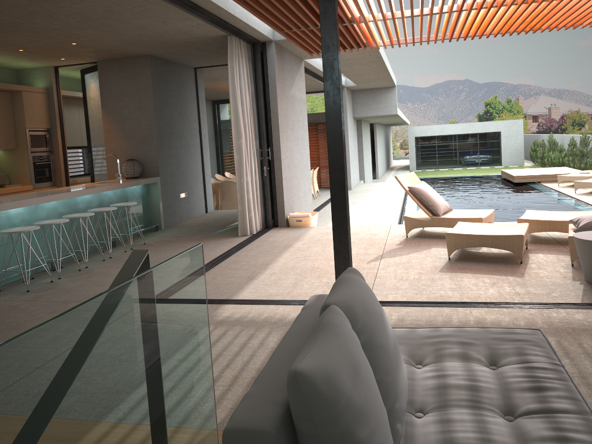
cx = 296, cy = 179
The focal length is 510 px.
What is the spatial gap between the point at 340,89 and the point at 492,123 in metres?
29.8

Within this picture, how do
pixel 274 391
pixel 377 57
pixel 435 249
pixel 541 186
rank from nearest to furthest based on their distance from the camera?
pixel 274 391 → pixel 435 249 → pixel 377 57 → pixel 541 186

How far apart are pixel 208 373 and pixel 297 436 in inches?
37.6

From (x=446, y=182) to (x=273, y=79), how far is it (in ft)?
33.5

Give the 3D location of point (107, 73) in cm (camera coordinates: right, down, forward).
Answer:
(-322, -181, 874)

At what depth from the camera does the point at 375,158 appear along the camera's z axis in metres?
29.8

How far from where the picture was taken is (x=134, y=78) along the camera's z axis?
28.3ft

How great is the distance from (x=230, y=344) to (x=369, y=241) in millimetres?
3531

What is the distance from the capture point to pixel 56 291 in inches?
204

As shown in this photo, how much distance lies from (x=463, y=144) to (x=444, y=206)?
1044 inches

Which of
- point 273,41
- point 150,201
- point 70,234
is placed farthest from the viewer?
point 150,201

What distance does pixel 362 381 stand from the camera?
4.04 ft

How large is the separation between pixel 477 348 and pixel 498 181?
15003mm

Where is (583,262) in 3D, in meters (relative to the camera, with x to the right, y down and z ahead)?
(2.47, 0.71, 4.40)

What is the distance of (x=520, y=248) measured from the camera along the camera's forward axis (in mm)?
5136

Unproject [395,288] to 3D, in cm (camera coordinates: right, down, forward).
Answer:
(89, 98, 460)

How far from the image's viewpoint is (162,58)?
29.3 ft

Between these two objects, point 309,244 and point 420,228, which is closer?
point 309,244

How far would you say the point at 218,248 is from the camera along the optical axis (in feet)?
22.3

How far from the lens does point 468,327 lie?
250 cm

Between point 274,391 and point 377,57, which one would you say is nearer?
point 274,391

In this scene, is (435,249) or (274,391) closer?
(274,391)

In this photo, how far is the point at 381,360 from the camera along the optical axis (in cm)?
160
